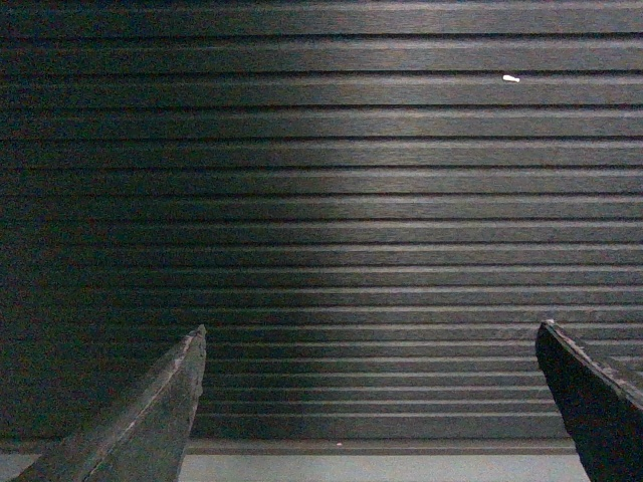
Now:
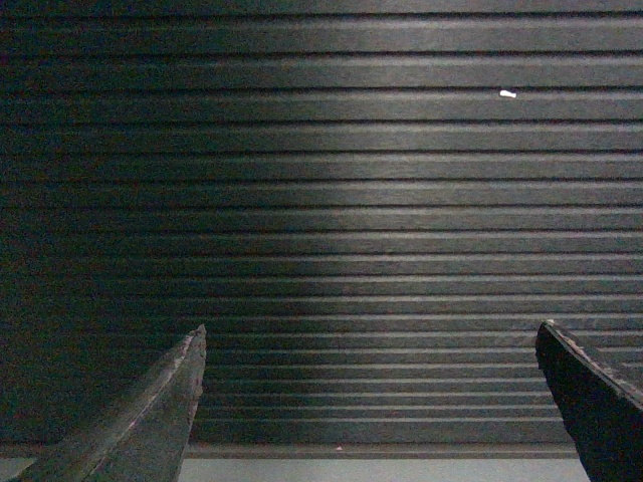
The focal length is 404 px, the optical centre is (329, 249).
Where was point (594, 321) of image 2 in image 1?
[597, 314]
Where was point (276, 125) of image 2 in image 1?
[276, 110]
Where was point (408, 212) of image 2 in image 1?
[409, 200]
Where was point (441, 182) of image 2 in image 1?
[443, 169]
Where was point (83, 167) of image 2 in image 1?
[79, 154]
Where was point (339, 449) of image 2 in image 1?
[339, 445]
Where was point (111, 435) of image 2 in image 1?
on the gripper
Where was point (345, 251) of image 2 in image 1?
[345, 241]
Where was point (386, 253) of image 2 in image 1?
[387, 243]
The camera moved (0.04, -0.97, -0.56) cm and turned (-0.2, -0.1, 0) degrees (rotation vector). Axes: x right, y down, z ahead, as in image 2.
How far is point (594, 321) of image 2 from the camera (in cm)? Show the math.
In image 1: (597, 314)
Lens distortion: small
Corrected for the turn = (597, 314) rotated by (0.2, 0.1, 0) degrees = (598, 313)
Shift in y = 313 - 321 = -8 px, too small to triangulate
Estimated depth ≈ 38.5 cm
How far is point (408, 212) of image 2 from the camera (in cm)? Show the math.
In image 1: (409, 200)
Lens distortion: small
Corrected for the turn = (409, 200) rotated by (0.2, 0.1, 0) degrees = (410, 199)
Shift in y = 199 - 212 = -13 px
Pixels from centre = 199 - 249 = -50 px
Depth = (focal length * move down - pixels from centre * move ahead) / shift = (404 * (-0.97) - (-50) * (-0.56)) / (-13) = (-391.88 - 28) / (-13) = -419.88 / (-13) = 32.3 cm
